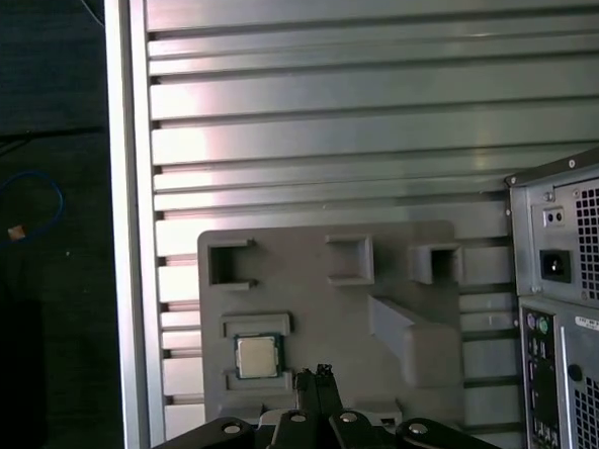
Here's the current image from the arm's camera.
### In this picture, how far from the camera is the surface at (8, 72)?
roughly 126.8 centimeters

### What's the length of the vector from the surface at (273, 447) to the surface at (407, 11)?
roughly 37.6 centimeters

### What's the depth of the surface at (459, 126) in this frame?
roughly 35.4 centimeters

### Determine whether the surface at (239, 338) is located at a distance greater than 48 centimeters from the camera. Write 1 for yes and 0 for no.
0

